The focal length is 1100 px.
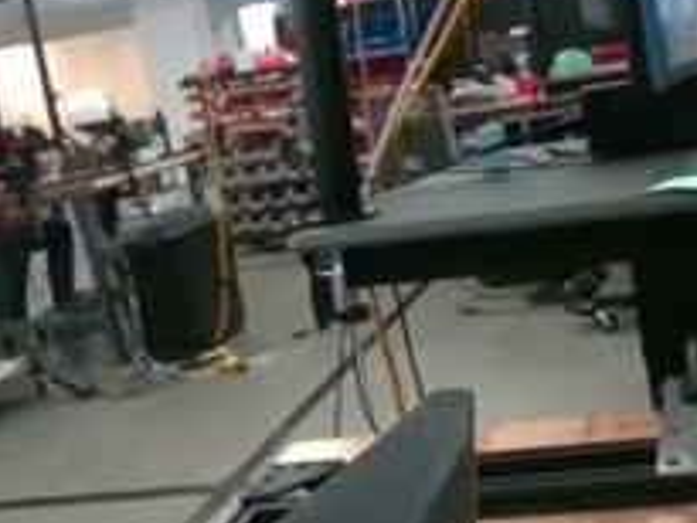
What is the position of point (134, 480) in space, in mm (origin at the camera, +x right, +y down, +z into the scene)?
(-637, 667, 3473)

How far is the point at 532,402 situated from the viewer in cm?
318.9

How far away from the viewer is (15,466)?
3.825 m

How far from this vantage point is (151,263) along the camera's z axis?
474.3 centimetres

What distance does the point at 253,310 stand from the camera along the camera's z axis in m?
5.201

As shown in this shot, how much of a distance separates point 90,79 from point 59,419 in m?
1.819

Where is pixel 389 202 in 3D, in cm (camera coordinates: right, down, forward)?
(5.0, -6.8, 126.3)

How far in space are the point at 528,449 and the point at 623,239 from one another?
0.922ft

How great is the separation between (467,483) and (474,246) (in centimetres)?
98.5

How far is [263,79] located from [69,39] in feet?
3.181

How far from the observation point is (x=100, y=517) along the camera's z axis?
10.545 feet

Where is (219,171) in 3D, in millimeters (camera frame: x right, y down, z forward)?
(-577, -418, 5208)

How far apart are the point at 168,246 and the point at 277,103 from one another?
0.901 meters

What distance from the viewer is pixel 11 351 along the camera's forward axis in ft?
16.099

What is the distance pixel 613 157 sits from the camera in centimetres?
128.8

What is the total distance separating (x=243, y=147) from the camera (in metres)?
5.208

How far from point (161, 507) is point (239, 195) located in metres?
2.276

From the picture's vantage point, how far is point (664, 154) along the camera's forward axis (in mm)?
1238
